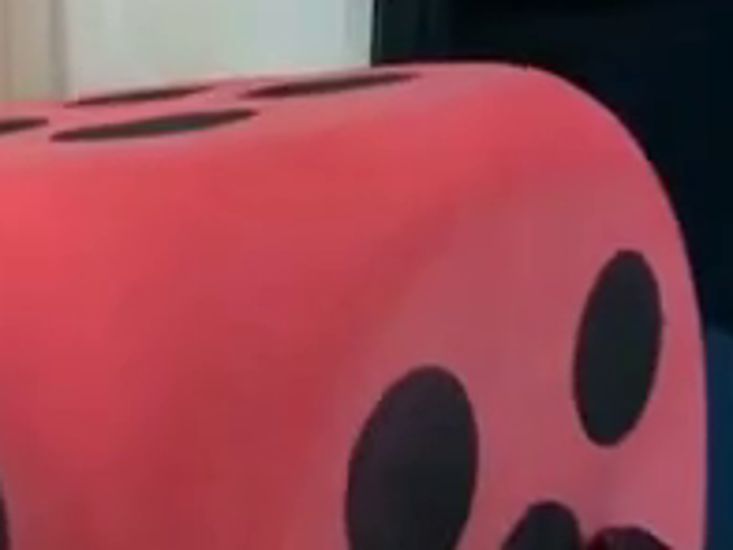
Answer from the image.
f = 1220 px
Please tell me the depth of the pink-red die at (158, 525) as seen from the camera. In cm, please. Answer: 7.2 centimetres
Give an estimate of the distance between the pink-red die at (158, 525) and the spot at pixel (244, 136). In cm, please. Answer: 2.8 centimetres
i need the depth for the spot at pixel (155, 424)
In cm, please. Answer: 7.3 centimetres
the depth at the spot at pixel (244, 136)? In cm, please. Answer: 8.4 centimetres
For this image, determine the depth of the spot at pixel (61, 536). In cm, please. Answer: 7.4 centimetres
